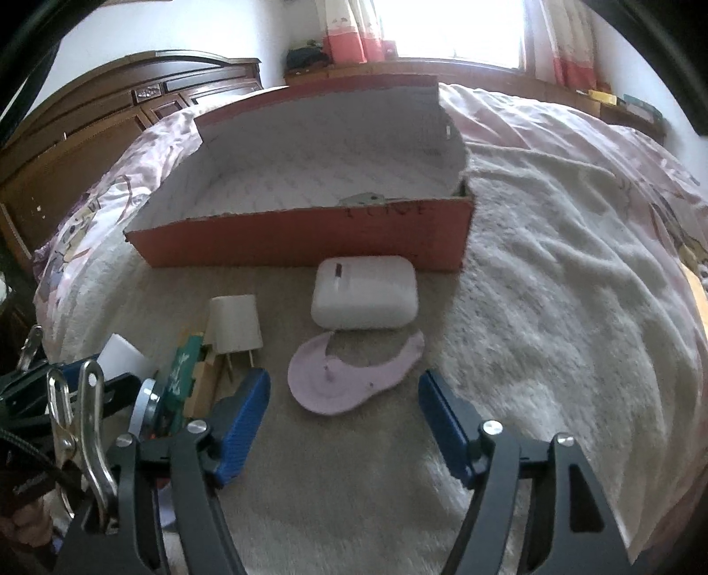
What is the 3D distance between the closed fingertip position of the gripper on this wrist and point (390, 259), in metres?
0.066

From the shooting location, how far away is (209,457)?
0.064 m

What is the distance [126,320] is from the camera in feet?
0.608

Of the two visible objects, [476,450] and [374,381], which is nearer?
[476,450]

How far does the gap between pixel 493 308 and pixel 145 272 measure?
0.965 feet

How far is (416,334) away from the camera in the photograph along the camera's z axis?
5.33 inches

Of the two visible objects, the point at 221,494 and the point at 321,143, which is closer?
the point at 221,494

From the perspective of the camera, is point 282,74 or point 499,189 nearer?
point 499,189

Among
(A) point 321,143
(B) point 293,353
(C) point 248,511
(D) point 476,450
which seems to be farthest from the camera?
(A) point 321,143

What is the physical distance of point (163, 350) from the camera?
0.159 m

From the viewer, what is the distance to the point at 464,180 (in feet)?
0.395

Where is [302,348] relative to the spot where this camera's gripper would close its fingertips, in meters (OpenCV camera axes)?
(-0.022, -0.013, 0.009)

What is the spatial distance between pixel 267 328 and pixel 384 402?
79 millimetres

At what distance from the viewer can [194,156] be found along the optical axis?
253 millimetres

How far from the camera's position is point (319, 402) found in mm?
121

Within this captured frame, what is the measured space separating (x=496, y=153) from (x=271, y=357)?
29.9 centimetres

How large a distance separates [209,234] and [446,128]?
0.694 feet

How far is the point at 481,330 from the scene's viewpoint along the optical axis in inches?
5.11

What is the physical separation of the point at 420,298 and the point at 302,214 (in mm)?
79

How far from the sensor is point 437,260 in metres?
0.148

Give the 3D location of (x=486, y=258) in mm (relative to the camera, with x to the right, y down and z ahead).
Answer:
(93, -29, 156)

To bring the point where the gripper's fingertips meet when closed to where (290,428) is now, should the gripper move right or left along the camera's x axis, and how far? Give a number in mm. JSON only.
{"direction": "left", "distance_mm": 26}

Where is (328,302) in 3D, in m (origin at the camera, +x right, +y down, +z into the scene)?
(-0.007, 0.000, 0.135)

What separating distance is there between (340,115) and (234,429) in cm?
27.3

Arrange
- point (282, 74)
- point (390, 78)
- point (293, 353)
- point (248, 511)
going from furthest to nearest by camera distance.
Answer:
point (282, 74) > point (390, 78) > point (293, 353) > point (248, 511)

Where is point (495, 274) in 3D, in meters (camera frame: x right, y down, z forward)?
(0.094, -0.017, 0.147)

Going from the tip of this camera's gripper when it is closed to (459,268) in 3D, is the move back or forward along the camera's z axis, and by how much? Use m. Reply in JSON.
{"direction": "forward", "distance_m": 0.023}
